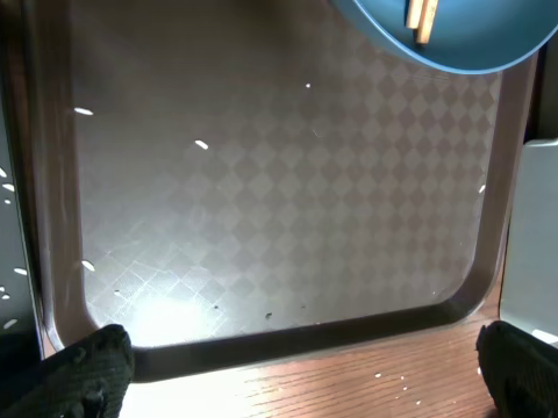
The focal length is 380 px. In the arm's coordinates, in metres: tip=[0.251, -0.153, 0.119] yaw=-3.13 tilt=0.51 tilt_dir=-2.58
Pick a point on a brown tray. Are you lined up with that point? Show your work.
Brown tray: at (293, 242)
Spot straight below the gripper: (202, 228)
Offset right in the picture ≈ 0.054 m
Offset up in the picture ≈ -0.014 m
Picture right, in the arm's axes = (cos(yaw), sin(yaw)) = (cos(-3.13), sin(-3.13)) = (-1.000, -0.012)
Picture up, in the arm's axes = (-sin(yaw), cos(yaw)) = (0.012, -1.000)
Move = offset right × picture right + offset up × picture up = 0.054 × (-1.000, -0.012) + (-0.014) × (0.012, -1.000) = (-0.054, 0.013) m
New position = tip + move = (0.251, -0.153) + (-0.054, 0.013) = (0.197, -0.140) m
Distance to move = √((-0.054)² + 0.013²) = 0.056 m
Lined up (within 0.02 m)? 0.056 ≥ 0.02, so no
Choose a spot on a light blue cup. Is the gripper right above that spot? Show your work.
Light blue cup: at (489, 33)
Spot straight below the gripper: (202, 228)
Offset right in the picture ≈ 0.172 m
Offset up in the picture ≈ 0.115 m
Picture right, in the arm's axes = (cos(yaw), sin(yaw)) = (cos(-3.13), sin(-3.13)) = (-1.000, -0.012)
Picture up, in the arm's axes = (-sin(yaw), cos(yaw)) = (0.012, -1.000)
Move = offset right × picture right + offset up × picture up = 0.172 × (-1.000, -0.012) + 0.115 × (0.012, -1.000) = (-0.171, -0.117) m
New position = tip + move = (0.251, -0.153) + (-0.171, -0.117) = (0.080, -0.270) m
Distance to move = √((-0.171)² + (-0.117)²) = 0.207 m
Lined up (within 0.02 m)? 0.207 ≥ 0.02, so no
